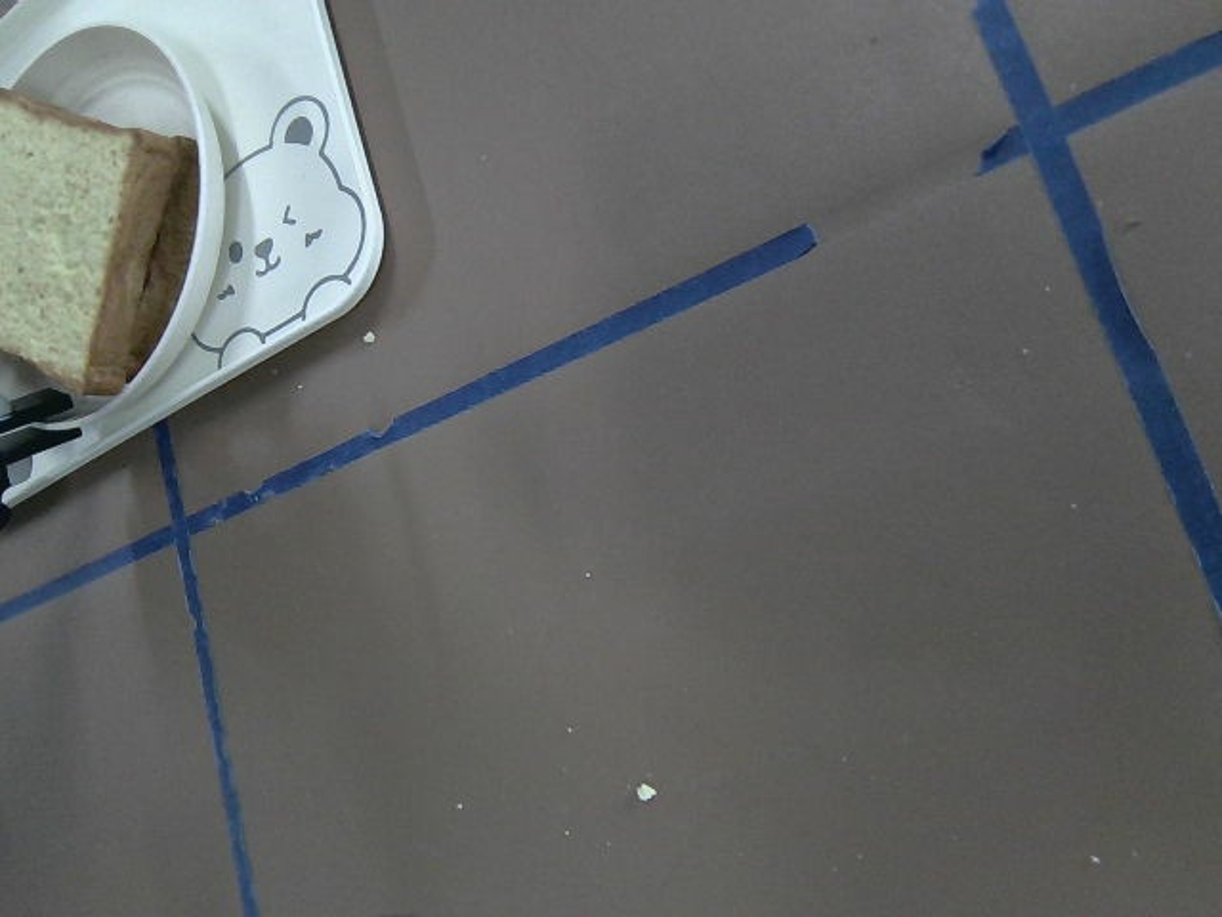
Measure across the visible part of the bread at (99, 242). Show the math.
Real span ≈ 12.1 cm
Edge pixels: (99, 123), (99, 394)
Span in the image = 394 - 123 = 271 px
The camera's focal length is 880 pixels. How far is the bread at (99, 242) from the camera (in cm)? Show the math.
Depth = focal length * real span / span in the image = 880 * 12.1 / 271 = 39.3 cm
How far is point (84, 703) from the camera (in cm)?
45.1
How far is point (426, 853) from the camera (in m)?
0.352
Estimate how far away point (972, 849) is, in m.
0.263
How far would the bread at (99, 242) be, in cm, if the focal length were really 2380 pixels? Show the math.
Depth = focal length * real span / span in the image = 2380 * 12.1 / 271 = 106.3 cm
